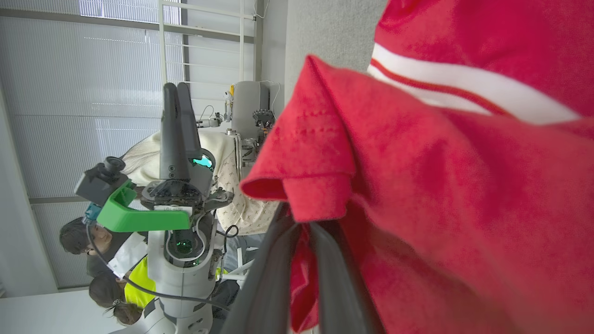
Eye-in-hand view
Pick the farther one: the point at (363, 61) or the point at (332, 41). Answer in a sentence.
It's the point at (332, 41).
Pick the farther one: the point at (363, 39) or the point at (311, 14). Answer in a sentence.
It's the point at (311, 14).
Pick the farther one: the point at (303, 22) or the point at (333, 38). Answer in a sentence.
It's the point at (303, 22).
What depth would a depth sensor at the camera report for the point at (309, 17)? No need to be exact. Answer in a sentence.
The camera is 28 cm from the point at (309, 17).
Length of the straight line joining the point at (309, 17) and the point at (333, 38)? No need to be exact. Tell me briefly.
~8 cm
